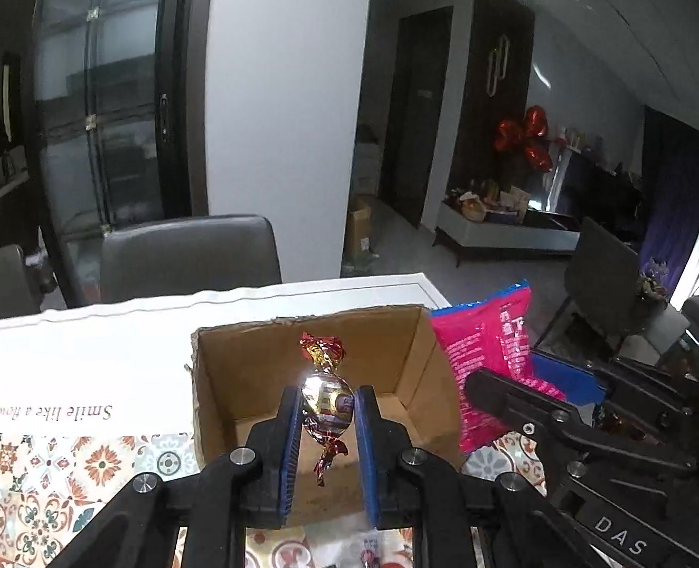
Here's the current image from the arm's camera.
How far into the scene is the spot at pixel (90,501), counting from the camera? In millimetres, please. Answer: 208 mm
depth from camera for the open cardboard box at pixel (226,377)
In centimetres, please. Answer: 29.5 cm
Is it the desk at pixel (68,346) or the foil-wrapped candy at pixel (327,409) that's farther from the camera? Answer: the desk
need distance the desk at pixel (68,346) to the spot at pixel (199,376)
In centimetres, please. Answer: 39.1 cm
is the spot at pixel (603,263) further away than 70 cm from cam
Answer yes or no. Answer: yes
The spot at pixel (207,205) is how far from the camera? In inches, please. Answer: 46.9 in
